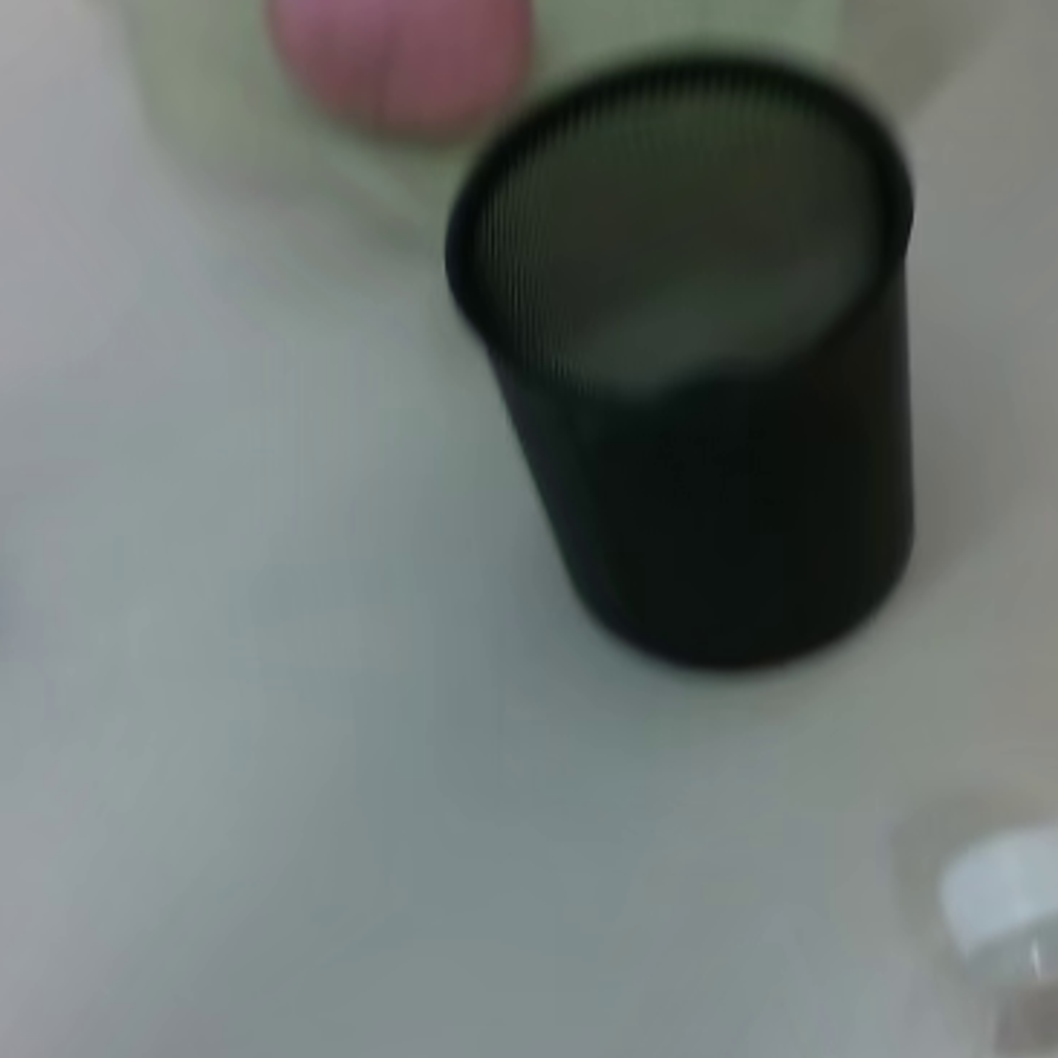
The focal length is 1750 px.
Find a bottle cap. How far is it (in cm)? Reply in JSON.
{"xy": [1024, 877], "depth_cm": 33.6}
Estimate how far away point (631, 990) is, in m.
0.342
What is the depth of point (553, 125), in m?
0.325
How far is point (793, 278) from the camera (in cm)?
32.9
